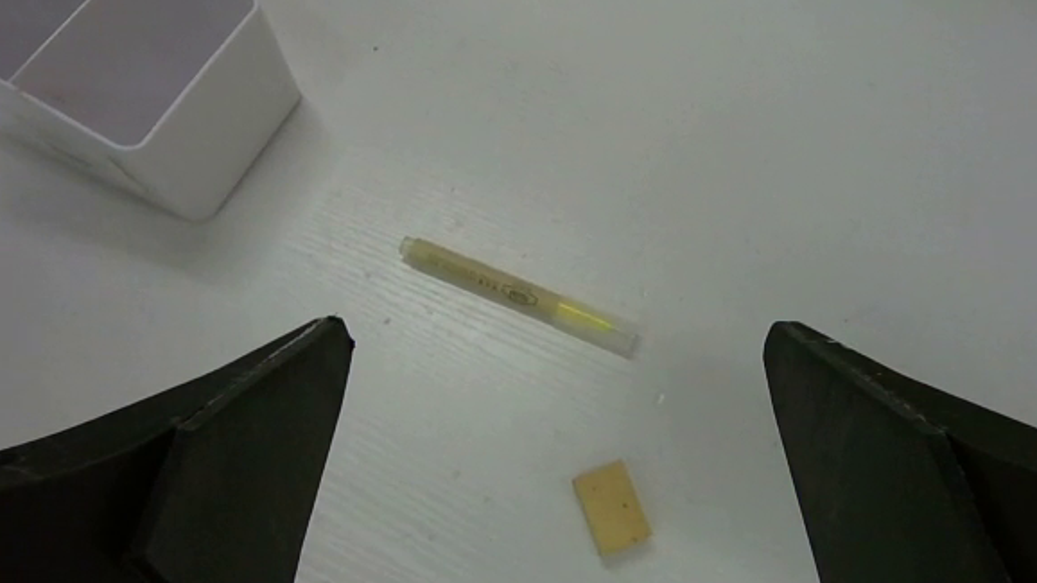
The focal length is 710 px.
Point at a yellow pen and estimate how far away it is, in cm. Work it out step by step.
Location: (600, 329)
Opposite edges: (400, 246), (635, 343)
Size in the image = sqrt((635 - 400)^2 + (343 - 246)^2) = 254 px
Actual size ≈ 11.9 cm
Distance from the camera = focal length * actual size / size in the image = 710 * 11.9 / 254 = 33.3 cm
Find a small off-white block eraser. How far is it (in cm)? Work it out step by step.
Location: (607, 495)
Opposite edges: (596, 468), (627, 547)
Size in the image = sqrt((627 - 596)^2 + (547 - 468)^2) = 85 px
Actual size ≈ 3.2 cm
Distance from the camera = focal length * actual size / size in the image = 710 * 3.2 / 85 = 26.7 cm
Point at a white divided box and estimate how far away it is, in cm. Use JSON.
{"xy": [133, 61], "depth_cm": 31.9}
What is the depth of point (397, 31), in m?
0.397
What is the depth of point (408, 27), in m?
0.399
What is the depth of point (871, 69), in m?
0.391
